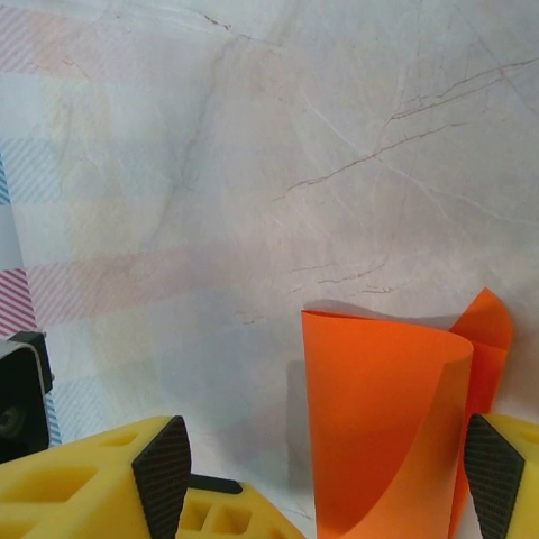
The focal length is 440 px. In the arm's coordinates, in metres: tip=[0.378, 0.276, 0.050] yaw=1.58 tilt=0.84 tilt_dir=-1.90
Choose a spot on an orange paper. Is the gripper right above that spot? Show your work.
Orange paper: pixel (390, 384)
Where the gripper would land: (422, 384)
Gap right in the image ≈ -0.010 m
Gap up in the image ≈ -0.004 m
Image right, in the arm's axes = (cos(yaw), sin(yaw)) = (cos(1.58), sin(1.58)) = (-0.009, 1.000)
Image up, in the arm's axes = (-sin(yaw), cos(yaw)) = (-1.000, -0.009)
Move = gap right × image right + gap up × image up = -0.010 × (-0.009, 1.000) + (-0.004) × (-1.000, -0.009) = (0.004, -0.010) m
Target = tip + move = (0.378, 0.276) + (0.004, -0.010) = (0.382, 0.266) m
Distance to move = √(0.004² + (-0.010)²) = 0.011 m
Lined up (within 0.02 m)? 0.011 < 0.02, so yes
